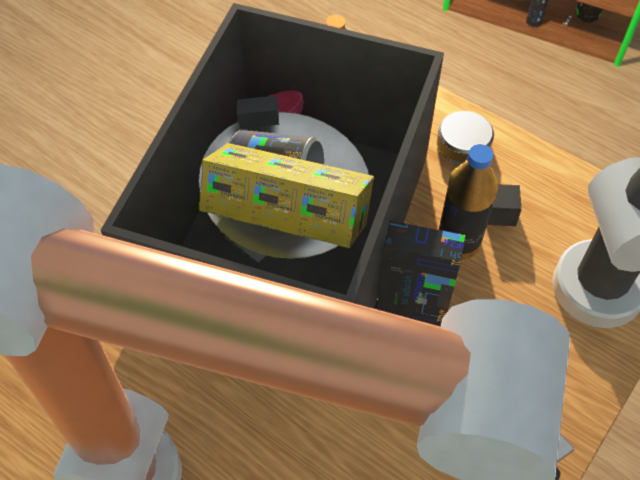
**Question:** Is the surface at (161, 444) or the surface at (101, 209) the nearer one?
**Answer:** the surface at (161, 444)

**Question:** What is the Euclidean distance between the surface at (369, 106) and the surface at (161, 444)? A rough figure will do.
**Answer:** 56 cm

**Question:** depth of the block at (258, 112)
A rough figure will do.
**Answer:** 111 cm

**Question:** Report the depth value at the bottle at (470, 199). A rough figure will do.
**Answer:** 106 cm

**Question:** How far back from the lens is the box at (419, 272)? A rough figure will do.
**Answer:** 102 cm

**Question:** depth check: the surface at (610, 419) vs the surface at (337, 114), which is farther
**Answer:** the surface at (337, 114)

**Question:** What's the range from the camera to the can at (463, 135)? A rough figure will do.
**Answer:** 126 cm

